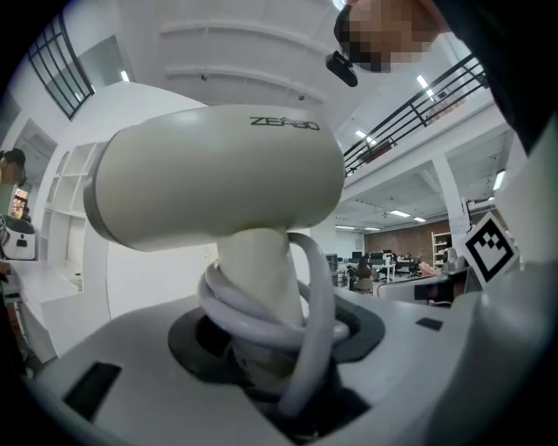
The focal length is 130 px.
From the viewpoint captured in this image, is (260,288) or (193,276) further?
(193,276)

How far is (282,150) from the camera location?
69 mm

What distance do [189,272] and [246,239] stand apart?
91.6 cm

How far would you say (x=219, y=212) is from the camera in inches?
2.82

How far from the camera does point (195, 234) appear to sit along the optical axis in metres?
0.08

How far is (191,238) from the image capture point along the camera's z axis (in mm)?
82

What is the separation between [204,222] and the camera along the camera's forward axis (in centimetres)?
7.4

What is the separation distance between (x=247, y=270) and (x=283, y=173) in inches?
2.41

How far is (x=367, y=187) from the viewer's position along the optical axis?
7.603ft

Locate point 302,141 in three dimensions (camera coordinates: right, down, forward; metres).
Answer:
(0.015, -0.050, 0.072)

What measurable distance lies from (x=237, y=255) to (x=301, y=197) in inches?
2.14

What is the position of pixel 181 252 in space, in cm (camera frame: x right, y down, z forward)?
(-63.7, 19.8, 74.2)

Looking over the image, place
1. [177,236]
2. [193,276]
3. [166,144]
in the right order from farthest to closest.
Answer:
[193,276]
[177,236]
[166,144]

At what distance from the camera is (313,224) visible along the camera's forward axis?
0.10 meters

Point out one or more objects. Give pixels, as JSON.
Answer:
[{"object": "white cord", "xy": [262, 318]}]

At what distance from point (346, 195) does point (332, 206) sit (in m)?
3.17

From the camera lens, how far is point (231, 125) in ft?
0.21
